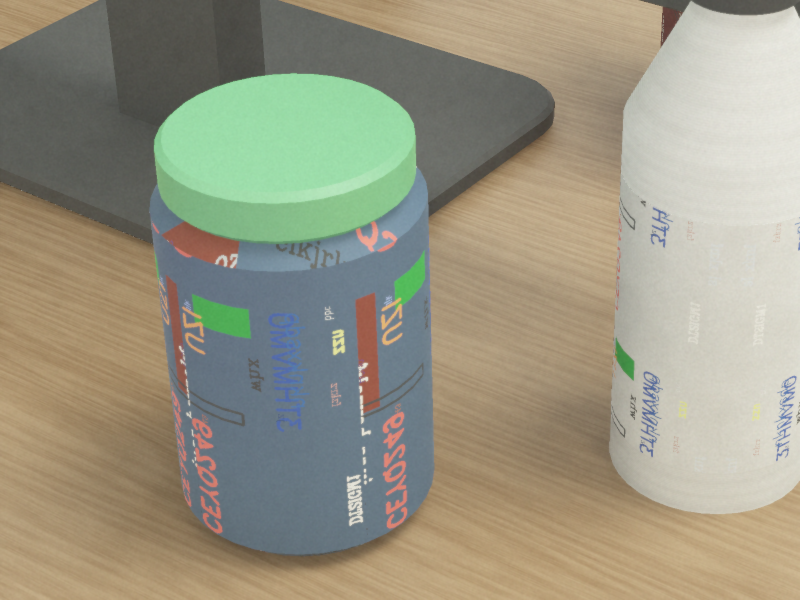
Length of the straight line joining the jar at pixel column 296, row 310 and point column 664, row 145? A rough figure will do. Just about 10 centimeters.
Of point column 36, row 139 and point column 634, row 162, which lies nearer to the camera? That would be point column 634, row 162.
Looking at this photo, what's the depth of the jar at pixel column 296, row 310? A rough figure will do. Approximately 48 centimeters.
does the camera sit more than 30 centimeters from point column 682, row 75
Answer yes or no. yes
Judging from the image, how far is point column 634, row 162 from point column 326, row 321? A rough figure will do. I get 9 centimeters.
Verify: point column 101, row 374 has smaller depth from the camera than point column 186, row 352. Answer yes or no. no
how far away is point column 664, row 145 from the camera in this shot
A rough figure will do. 49 centimeters.
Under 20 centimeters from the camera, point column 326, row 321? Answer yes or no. no
